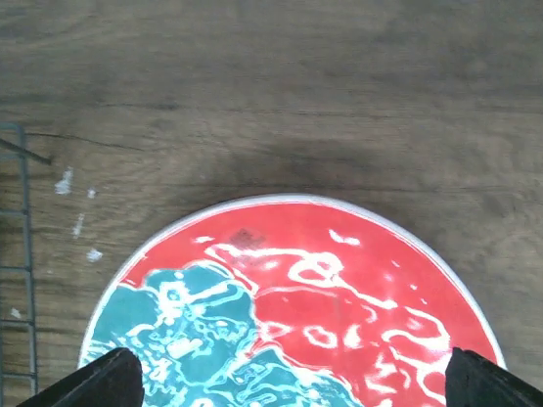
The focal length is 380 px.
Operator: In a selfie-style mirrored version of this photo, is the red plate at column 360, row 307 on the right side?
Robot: no
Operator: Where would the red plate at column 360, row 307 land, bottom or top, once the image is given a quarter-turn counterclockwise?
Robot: top
